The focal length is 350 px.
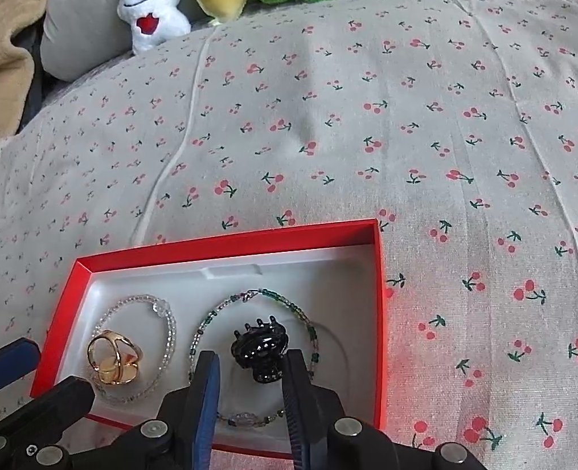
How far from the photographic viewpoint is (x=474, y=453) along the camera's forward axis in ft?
0.376

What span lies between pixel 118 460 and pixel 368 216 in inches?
6.94

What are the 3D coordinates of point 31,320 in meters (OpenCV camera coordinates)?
(-0.228, 0.071, 0.242)

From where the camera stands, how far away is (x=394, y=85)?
10.53 inches

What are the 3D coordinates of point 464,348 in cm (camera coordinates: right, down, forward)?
(8.6, 5.2, 14.8)

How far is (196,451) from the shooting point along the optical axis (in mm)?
66

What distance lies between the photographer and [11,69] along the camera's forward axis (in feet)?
1.958

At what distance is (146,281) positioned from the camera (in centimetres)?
18.6

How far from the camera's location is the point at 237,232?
0.230 meters

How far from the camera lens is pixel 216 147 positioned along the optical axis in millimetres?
296

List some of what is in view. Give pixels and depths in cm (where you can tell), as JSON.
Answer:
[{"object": "red box", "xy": [229, 238], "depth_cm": 16.2}, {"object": "green bead bracelet", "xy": [206, 327]}, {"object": "gold ring", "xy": [112, 358]}, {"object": "clear bead bracelet", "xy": [169, 327]}]

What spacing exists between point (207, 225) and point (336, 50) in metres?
0.203

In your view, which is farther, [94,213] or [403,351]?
[94,213]

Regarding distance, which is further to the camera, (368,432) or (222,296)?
(222,296)

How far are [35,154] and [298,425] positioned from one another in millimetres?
577

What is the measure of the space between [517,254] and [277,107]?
22.1 centimetres

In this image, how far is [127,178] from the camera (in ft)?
1.024

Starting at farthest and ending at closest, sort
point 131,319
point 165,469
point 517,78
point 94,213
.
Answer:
point 94,213
point 517,78
point 131,319
point 165,469
